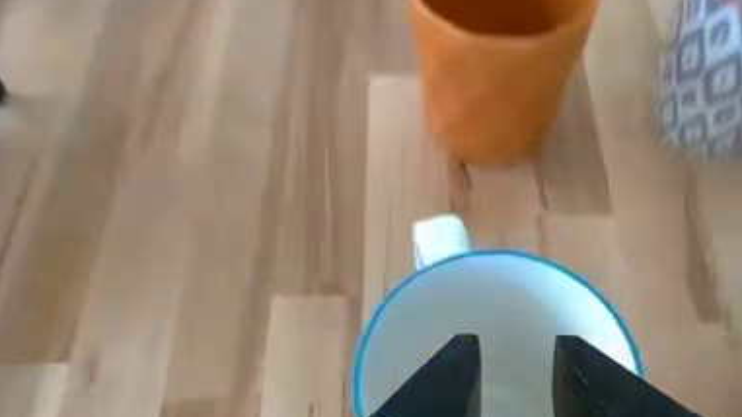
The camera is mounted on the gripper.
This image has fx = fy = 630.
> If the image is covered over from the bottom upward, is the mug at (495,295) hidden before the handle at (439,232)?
yes
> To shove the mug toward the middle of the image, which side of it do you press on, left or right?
right
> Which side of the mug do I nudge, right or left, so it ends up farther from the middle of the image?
left
